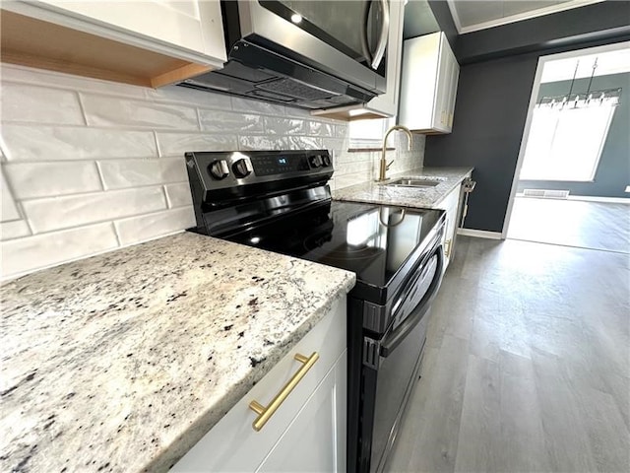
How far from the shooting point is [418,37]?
2328 millimetres

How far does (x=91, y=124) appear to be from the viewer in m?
0.62

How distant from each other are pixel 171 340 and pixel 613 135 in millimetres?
7690

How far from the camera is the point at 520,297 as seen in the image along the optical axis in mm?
2029

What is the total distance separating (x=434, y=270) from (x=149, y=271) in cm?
93

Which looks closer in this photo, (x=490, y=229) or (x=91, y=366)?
(x=91, y=366)

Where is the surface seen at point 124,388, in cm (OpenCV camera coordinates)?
(-21, 17, 28)

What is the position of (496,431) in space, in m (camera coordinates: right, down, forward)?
(0.77, 0.83, 1.09)

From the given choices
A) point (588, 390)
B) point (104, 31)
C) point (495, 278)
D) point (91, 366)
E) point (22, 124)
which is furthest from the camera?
point (495, 278)

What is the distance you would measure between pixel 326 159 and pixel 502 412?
1.43 m

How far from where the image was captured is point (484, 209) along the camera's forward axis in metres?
3.44

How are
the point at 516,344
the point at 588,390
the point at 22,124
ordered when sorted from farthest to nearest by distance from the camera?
the point at 516,344
the point at 588,390
the point at 22,124

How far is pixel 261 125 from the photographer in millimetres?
1040

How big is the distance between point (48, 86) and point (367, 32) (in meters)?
0.90

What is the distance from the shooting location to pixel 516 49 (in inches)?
106

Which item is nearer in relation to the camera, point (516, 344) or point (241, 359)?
point (241, 359)

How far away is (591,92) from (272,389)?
23.9 ft

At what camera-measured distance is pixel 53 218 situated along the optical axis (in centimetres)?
59

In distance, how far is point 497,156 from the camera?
127 inches

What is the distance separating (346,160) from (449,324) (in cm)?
131

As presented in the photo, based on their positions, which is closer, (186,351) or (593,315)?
(186,351)

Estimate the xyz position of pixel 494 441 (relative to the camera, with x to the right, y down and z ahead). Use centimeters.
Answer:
(74, 84, 105)

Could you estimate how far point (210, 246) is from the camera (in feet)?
2.34
